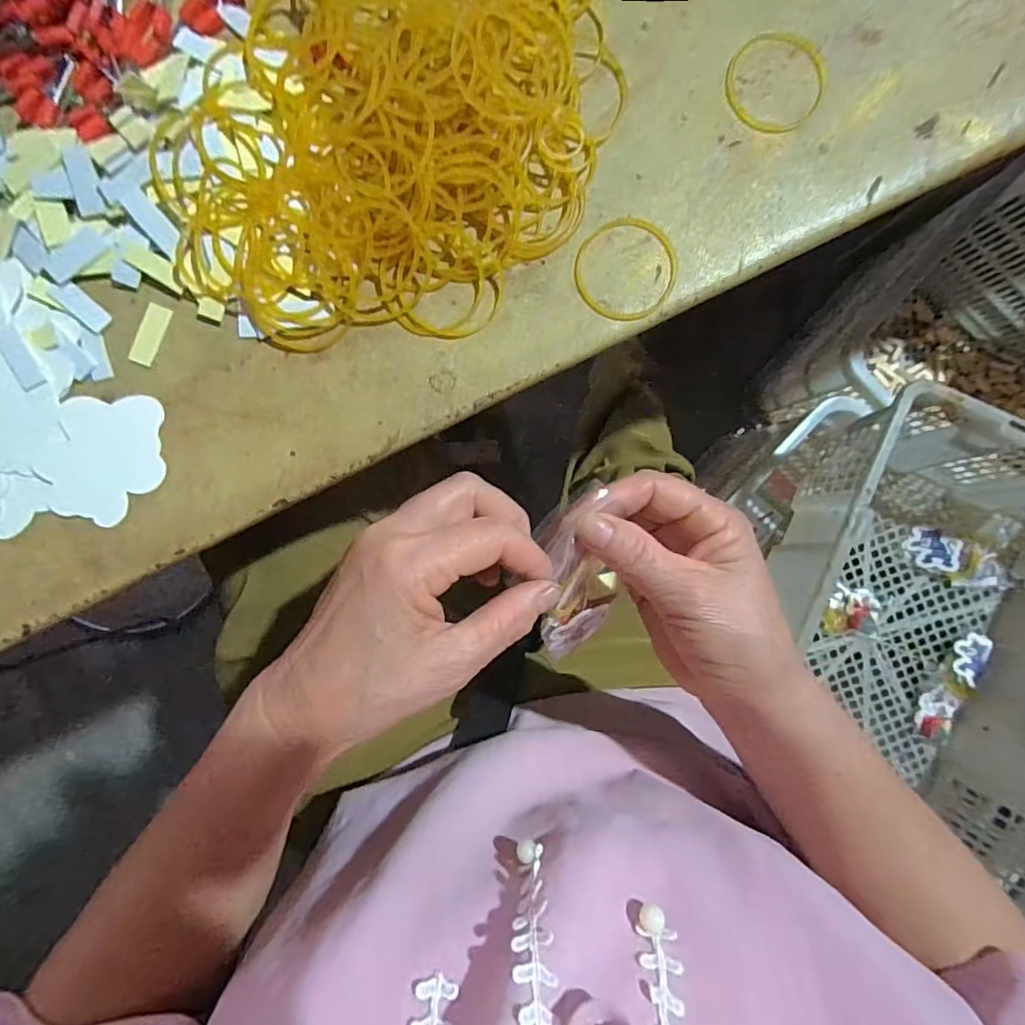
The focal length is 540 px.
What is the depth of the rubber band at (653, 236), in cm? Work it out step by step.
Opposite edges: (626, 216), (626, 323)
Real size ≈ 5.1 cm
Apparent size = 323 − 216 = 107 px
Distance = focal length × real size ÷ apparent size = 540 × 5.1 ÷ 107 = 25.7 cm
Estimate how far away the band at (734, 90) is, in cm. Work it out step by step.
Opposite edges: (723, 80), (826, 80)
Real size ≈ 5.0 cm
Apparent size = 826 − 723 = 103 px
Distance = focal length × real size ÷ apparent size = 540 × 5.0 ÷ 103 = 26.2 cm
